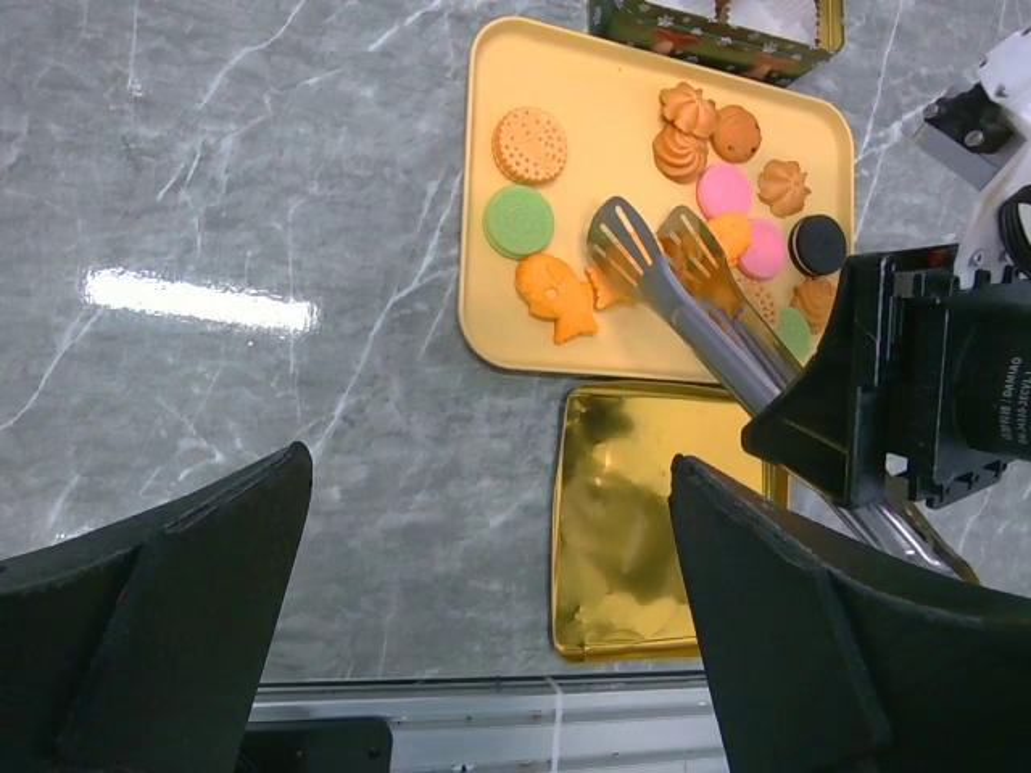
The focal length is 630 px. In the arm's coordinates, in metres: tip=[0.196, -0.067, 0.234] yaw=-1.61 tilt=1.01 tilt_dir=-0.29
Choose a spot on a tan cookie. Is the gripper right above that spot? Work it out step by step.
Tan cookie: pixel (527, 144)
Where the gripper would land: (360, 448)
Offset right in the image ≈ 0.092 m
Offset up in the image ≈ 0.189 m
Image right, in the arm's axes = (cos(yaw), sin(yaw)) = (cos(-1.61), sin(-1.61)) = (-0.039, -0.999)
Image up, in the arm's axes = (-sin(yaw), cos(yaw)) = (0.999, -0.039)
Move = offset right * image right + offset up * image up = 0.092 * (-0.039, -0.999) + 0.189 * (0.999, -0.039) = (0.185, -0.099) m
Target = tip + move = (0.196, -0.067) + (0.185, -0.099) = (0.381, -0.166) m
Distance to move = sqrt(0.185^2 + (-0.099)^2) = 0.210 m
Lined up (within 0.02 m)? 0.210 >= 0.02, so no
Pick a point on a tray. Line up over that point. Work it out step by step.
Tray: pixel (617, 583)
Where the gripper would land: (360, 448)
Offset right in the image ≈ 0.165 m
Offset up in the image ≈ -0.086 m
Image right, in the arm's axes = (cos(yaw), sin(yaw)) = (cos(-1.61), sin(-1.61)) = (-0.039, -0.999)
Image up, in the arm's axes = (-sin(yaw), cos(yaw)) = (0.999, -0.039)
Move = offset right * image right + offset up * image up = 0.165 * (-0.039, -0.999) + (-0.086) * (0.999, -0.039) = (-0.092, -0.161) m
Target = tip + move = (0.196, -0.067) + (-0.092, -0.161) = (0.104, -0.228) m
Distance to move = sqrt((-0.092)^2 + (-0.161)^2) = 0.185 m
Lined up already (within 0.02 m)? 0.185 >= 0.02, so no
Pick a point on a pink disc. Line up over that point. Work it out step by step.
Pink disc: pixel (725, 189)
Where the gripper would land: (360, 448)
Offset right in the image ≈ 0.243 m
Offset up in the image ≈ 0.185 m
Image right, in the arm's axes = (cos(yaw), sin(yaw)) = (cos(-1.61), sin(-1.61)) = (-0.039, -0.999)
Image up, in the arm's axes = (-sin(yaw), cos(yaw)) = (0.999, -0.039)
Move = offset right * image right + offset up * image up = 0.243 * (-0.039, -0.999) + 0.185 * (0.999, -0.039) = (0.175, -0.250) m
Target = tip + move = (0.196, -0.067) + (0.175, -0.250) = (0.371, -0.317) m
Distance to move = sqrt(0.175^2 + (-0.250)^2) = 0.305 m
Lined up already (within 0.02 m)? 0.305 >= 0.02, so no
